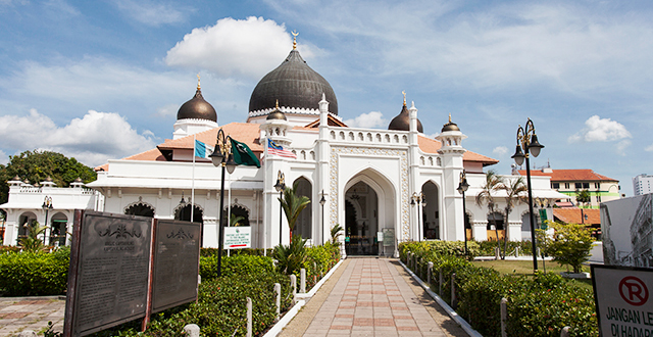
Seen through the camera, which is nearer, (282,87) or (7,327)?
(7,327)

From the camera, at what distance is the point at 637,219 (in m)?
11.4

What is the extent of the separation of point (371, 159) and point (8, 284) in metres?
17.8

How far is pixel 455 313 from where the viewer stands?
8.45 metres

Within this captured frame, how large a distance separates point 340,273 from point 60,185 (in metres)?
37.3

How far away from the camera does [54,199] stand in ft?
91.8

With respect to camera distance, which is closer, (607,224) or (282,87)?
(607,224)

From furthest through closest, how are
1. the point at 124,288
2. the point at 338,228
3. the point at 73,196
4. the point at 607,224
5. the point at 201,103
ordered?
the point at 201,103 > the point at 73,196 > the point at 338,228 > the point at 607,224 > the point at 124,288

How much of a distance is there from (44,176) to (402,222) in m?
36.0

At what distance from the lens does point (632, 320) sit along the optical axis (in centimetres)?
306

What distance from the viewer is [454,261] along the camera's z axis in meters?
10.5

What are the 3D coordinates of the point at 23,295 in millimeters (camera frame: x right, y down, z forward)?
(-8527, 3581, 11508)

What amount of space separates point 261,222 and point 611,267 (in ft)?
72.3

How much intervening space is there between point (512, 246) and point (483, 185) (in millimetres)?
5533

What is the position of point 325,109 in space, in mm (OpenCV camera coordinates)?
(-30, -3395, 23625)

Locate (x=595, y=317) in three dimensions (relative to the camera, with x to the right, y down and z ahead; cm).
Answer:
(298, 165, 453)

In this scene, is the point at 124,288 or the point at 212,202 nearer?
the point at 124,288

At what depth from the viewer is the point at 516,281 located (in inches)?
271

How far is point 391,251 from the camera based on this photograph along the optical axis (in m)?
24.6

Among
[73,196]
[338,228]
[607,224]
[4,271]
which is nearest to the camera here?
[4,271]

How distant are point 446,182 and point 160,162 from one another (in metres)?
17.0

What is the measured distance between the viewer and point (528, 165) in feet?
32.0

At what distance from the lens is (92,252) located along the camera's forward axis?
360 cm
